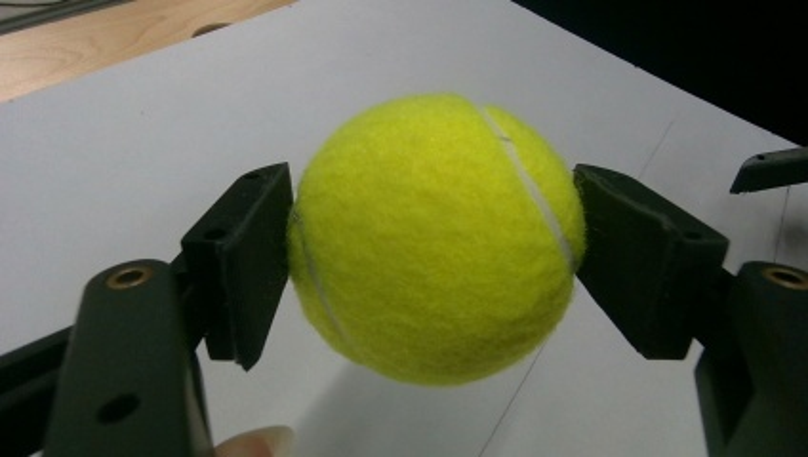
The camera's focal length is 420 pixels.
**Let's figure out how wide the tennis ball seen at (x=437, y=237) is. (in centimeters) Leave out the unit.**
6.4

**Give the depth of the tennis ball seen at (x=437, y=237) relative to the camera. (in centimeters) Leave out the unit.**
7.8

